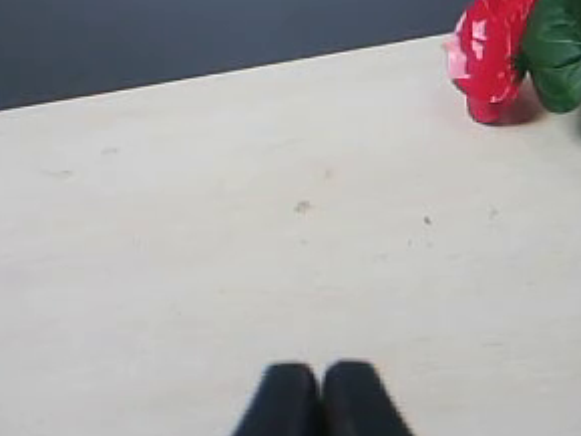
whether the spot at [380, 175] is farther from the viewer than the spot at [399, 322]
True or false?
true
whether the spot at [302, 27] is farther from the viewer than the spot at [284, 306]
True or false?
true
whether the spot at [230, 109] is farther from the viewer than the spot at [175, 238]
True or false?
true
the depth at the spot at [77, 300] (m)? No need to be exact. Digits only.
0.51
